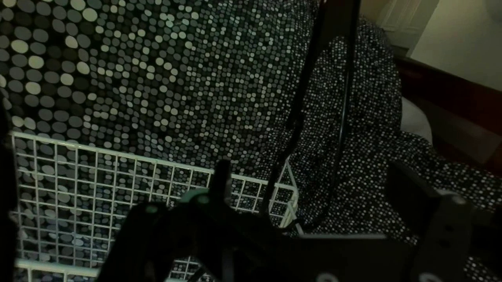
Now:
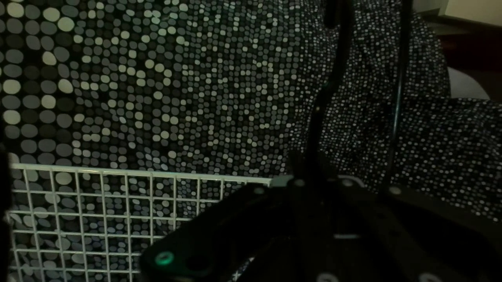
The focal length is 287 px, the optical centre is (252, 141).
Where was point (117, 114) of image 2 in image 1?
[126, 98]
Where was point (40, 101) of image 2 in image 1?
[59, 77]
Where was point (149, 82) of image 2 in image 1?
[157, 76]
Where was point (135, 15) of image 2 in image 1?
[152, 16]
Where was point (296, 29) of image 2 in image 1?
[287, 51]
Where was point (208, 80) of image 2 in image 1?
[208, 83]
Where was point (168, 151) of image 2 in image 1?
[165, 135]
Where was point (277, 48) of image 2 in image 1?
[269, 65]
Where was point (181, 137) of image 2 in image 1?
[178, 126]
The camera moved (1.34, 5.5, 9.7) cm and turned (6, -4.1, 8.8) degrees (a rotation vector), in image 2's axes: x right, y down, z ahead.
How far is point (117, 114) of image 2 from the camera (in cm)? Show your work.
Match in image 1: (126, 98)
Lens distortion: small
Without the rotation = (126, 98) rotated by (-6, 4.1, -8.8) degrees = (148, 147)
Shift in y = 147 - 114 = 33 px
Pixels from centre = 147 - 141 = 6 px
Depth = (focal length * move down - pixels from centre * move ahead) / shift = (287 * 5.5 - 6 * 9.7) / 33 = (1578.5 - 58.2) / 33 = 1520.3 / 33 = 46.1 cm
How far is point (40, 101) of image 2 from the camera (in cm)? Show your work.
Match in image 1: (59, 77)
Lens distortion: small
Without the rotation = (59, 77) rotated by (-6, 4.1, -8.8) degrees = (85, 137)
Shift in x = 85 - 40 = 45 px
Pixels from centre = 85 - 252 = -167 px
Depth = (focal length * move right - pixels from centre * move ahead) / shift = (287 * 1.34 - (-167) * 9.7) / 45 = (384.58 - (-1619.9)) / 45 = 2004.48 / 45 = 44.5 cm
